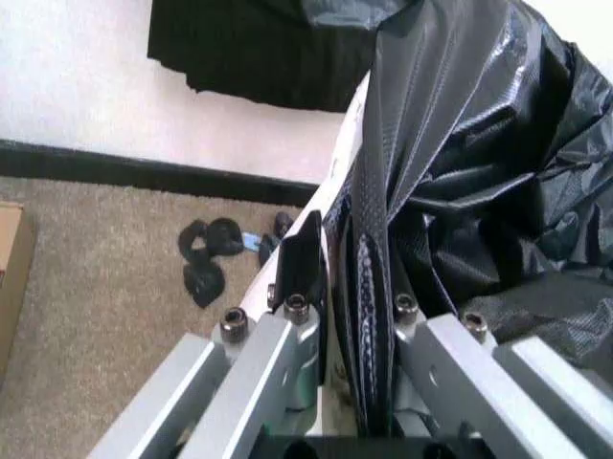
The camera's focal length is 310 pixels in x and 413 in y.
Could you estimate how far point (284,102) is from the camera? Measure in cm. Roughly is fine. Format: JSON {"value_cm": 41}
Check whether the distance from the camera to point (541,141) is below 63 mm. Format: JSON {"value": false}
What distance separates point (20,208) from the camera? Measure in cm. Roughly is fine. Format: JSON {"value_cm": 38}
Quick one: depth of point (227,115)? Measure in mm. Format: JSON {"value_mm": 474}
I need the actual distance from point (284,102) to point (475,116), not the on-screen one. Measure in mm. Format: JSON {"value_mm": 313}
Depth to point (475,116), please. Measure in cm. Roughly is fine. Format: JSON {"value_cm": 13}
